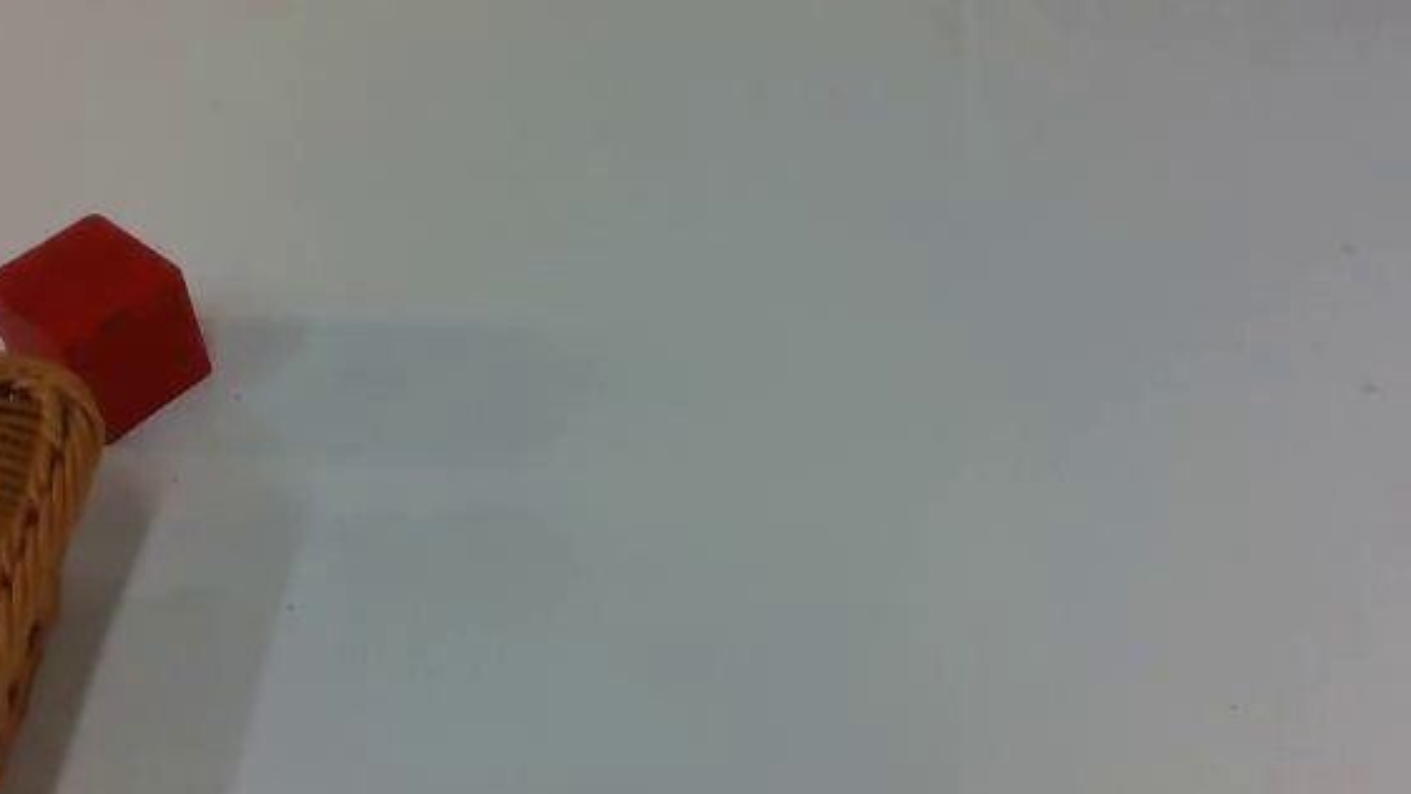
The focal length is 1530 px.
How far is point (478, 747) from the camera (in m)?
0.453
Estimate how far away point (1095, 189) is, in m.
0.614
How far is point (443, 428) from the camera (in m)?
0.539
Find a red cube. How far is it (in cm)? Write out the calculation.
Pixel: (96, 305)
Opposite edges: (46, 241), (161, 406)
Span in the image = √((161 - 46)² + (406 - 241)²) = 201 px
Real span ≈ 6.7 cm
Depth = focal length · real span / span in the image = 1530 · 6.7 / 201 = 51.0 cm
